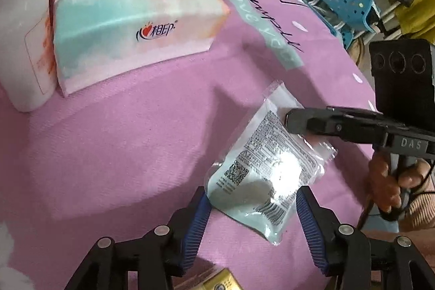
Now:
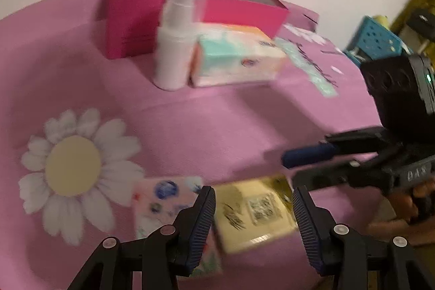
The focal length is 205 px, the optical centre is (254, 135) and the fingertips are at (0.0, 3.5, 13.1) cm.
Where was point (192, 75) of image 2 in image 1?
[58, 78]
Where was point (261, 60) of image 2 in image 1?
[181, 22]
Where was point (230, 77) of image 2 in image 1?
[118, 64]
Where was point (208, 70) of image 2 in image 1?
[74, 64]
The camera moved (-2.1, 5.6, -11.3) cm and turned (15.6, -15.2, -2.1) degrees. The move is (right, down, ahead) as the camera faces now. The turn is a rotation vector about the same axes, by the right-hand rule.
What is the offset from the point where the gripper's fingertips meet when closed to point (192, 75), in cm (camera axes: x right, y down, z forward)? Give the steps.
Same point in image 1: (58, 78)
Lens distortion: too large to triangulate
Depth by eye ≈ 22.8 cm
Right of the camera ≈ -7.3 cm
Down from the camera ≈ -7.1 cm
From the fingertips = (right, down, depth) - fingertips = (-7.3, -7.1, 22.8) - (0.0, 3.5, 13.1) = (-7.3, -10.6, 9.7) cm
Between the fingers? no
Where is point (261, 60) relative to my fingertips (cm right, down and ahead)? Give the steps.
Same point in image 1: (181, 22)
Lens distortion: too large to triangulate
Depth by eye ≈ 25.0 cm
Right of the camera ≈ 1.0 cm
Down from the camera ≈ -9.7 cm
From the fingertips = (right, down, depth) - fingertips = (1.0, -9.7, 25.0) - (0.0, 3.5, 13.1) = (1.0, -13.2, 11.9) cm
Between the fingers? no
